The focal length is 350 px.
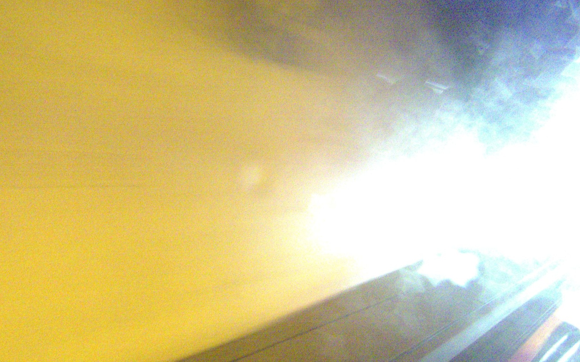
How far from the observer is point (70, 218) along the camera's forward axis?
2.19 metres

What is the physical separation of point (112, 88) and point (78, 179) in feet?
2.13

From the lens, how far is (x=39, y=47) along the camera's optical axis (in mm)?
2101

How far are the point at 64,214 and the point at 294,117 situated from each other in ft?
7.62

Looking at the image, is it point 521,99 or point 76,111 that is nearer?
point 76,111

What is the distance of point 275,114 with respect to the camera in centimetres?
354

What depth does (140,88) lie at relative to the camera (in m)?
2.54

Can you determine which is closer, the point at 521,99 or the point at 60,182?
the point at 60,182

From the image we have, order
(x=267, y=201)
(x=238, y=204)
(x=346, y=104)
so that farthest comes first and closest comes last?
(x=346, y=104) > (x=267, y=201) > (x=238, y=204)

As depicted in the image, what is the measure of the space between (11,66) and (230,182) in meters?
1.69

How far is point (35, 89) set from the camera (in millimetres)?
2099

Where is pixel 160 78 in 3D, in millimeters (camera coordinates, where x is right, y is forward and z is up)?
(-988, 2629, 751)

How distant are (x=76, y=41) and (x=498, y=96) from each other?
24.4 metres

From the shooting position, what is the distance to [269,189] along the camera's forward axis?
343 centimetres

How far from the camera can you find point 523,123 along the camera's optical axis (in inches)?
891

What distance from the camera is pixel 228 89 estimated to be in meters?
3.07

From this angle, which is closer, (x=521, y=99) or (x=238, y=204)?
(x=238, y=204)

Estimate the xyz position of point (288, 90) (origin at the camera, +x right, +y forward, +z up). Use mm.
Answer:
(-17, 3623, 905)

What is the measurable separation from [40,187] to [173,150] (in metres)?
0.92

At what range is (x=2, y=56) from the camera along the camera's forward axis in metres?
1.98

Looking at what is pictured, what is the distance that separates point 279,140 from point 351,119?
1413 millimetres

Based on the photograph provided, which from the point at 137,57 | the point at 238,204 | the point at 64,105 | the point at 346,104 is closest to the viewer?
the point at 64,105

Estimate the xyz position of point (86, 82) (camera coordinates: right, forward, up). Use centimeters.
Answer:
(-135, 229, 63)
